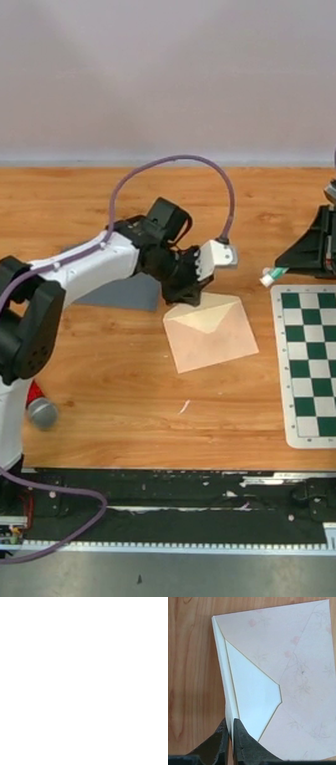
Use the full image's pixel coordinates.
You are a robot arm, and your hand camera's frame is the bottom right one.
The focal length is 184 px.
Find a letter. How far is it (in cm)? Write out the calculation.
Position in the image: (254, 692)
Edges: (225, 693), (335, 677)
Apparent size = sqrt((335 - 225)^2 + (693 - 677)^2) = 111 px
True size: about 11.5 cm
Distance = focal length * true size / apparent size = 184 * 11.5 / 111 = 19.1 cm
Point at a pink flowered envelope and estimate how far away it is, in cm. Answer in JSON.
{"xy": [304, 665], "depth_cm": 18.1}
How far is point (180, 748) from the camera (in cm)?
18.1
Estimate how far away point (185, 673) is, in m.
0.17
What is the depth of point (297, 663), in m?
0.18
